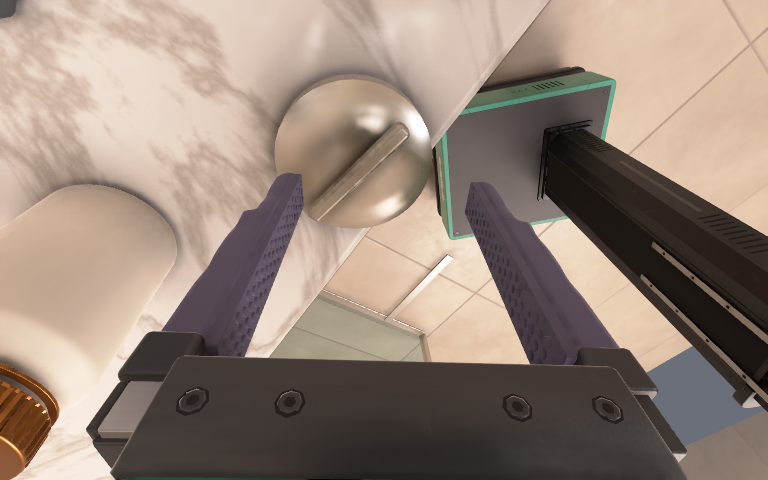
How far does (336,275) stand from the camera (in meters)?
1.437

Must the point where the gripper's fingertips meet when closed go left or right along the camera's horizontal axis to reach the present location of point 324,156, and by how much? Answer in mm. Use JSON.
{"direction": "left", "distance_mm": 33}

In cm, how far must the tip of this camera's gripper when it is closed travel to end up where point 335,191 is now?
3.2

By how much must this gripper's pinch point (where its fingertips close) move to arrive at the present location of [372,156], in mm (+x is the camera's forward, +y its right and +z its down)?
(8, -7, -20)

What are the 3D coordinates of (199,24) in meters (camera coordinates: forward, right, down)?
(0.164, -0.087, -0.102)

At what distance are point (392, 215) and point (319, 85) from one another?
8.4 cm

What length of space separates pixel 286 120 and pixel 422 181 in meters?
0.081

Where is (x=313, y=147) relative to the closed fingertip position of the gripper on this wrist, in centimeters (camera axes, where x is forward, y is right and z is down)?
(1.5, -3.8, -2.6)

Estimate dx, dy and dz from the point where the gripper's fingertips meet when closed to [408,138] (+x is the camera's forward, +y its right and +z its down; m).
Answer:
(0.018, 0.012, -0.032)

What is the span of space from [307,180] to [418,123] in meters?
0.068

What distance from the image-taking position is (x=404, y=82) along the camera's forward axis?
0.186 metres

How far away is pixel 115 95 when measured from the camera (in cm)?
17.8

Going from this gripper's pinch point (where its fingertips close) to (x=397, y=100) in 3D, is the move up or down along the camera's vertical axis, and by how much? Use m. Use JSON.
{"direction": "up", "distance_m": 0.049}

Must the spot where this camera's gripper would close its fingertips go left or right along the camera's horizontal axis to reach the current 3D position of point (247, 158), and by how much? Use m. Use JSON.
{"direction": "left", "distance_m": 0.081}

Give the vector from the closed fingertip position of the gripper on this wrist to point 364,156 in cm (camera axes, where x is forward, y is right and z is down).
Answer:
(1.0, -1.1, -2.0)

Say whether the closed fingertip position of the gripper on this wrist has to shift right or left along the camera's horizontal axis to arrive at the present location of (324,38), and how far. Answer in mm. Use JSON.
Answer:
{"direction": "left", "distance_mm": 30}

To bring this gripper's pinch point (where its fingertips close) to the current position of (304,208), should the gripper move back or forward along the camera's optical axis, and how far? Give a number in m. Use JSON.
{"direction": "forward", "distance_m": 0.041}

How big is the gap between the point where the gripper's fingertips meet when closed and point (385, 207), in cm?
4.1

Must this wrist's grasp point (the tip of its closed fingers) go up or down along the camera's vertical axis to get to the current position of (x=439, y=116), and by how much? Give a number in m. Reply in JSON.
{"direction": "up", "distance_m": 0.048}

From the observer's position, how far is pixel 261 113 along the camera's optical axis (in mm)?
189
